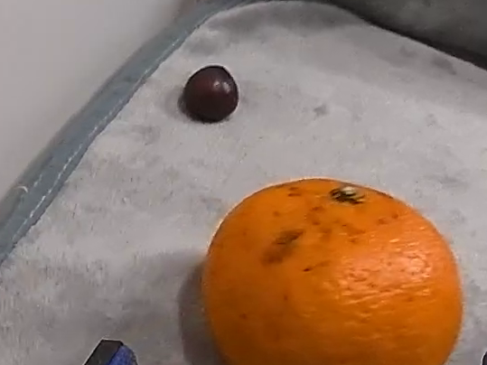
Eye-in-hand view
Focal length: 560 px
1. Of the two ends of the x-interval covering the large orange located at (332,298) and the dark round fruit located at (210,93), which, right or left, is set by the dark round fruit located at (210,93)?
left
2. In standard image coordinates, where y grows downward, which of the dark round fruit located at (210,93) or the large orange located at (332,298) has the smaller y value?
the dark round fruit
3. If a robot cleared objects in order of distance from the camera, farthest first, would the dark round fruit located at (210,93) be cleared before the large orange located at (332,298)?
yes
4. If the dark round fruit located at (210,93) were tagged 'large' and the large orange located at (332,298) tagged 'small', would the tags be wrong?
yes
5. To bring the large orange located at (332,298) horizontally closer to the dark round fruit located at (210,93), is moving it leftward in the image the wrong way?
no
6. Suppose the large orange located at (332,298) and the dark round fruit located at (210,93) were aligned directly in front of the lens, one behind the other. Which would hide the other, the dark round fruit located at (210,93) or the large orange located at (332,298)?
the large orange
